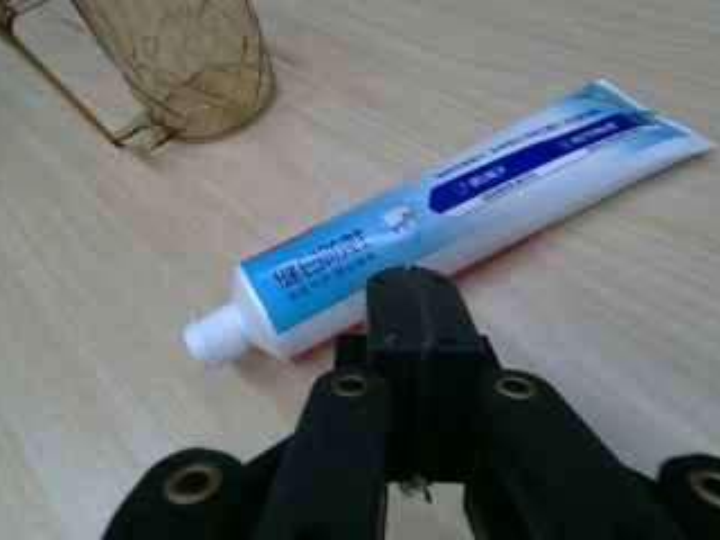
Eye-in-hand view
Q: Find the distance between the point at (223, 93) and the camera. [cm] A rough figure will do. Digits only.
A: 24
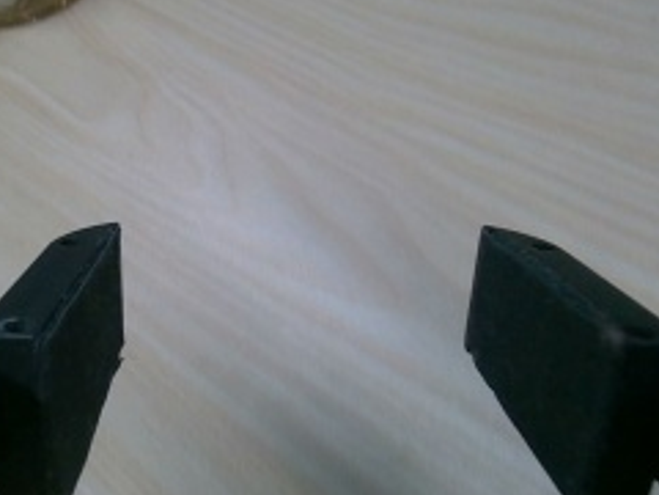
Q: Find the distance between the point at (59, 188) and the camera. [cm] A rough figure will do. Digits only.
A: 19
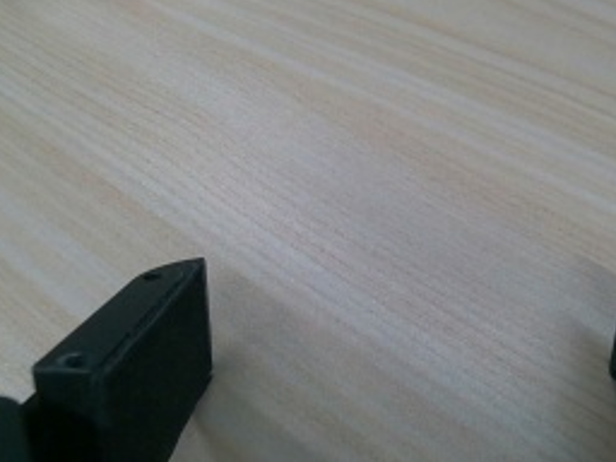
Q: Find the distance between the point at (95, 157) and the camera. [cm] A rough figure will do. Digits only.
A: 14
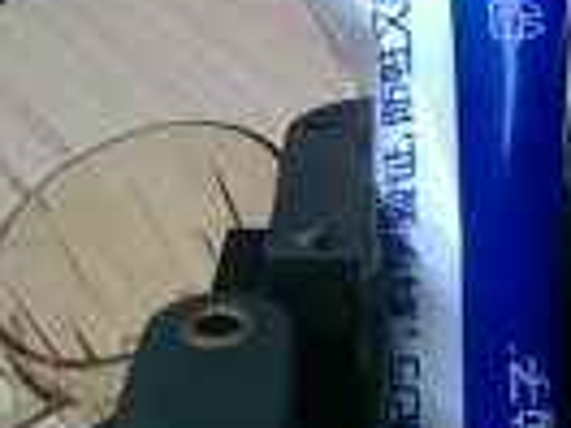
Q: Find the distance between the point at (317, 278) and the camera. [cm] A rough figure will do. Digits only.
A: 7
